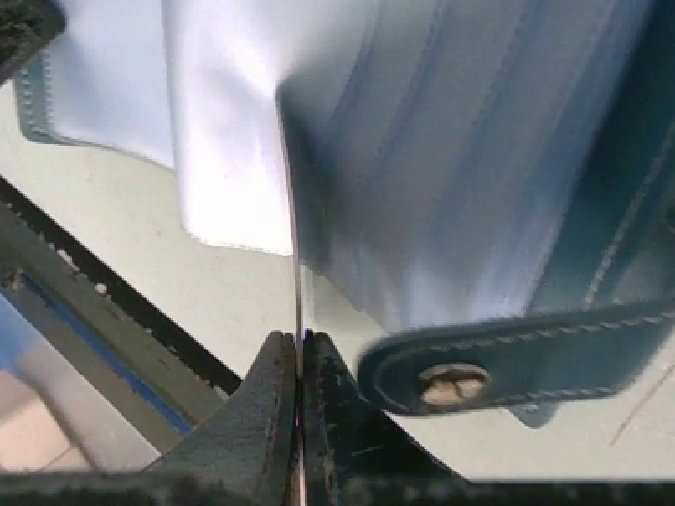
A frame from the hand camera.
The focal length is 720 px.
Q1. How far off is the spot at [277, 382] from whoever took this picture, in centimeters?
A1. 11.0 centimeters

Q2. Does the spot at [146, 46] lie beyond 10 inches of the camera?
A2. no

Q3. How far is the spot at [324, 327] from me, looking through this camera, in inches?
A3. 7.4 inches

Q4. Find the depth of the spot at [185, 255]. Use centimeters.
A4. 22.9 centimeters

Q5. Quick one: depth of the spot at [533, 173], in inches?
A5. 4.3 inches

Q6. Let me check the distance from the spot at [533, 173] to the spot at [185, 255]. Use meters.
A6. 0.143 meters

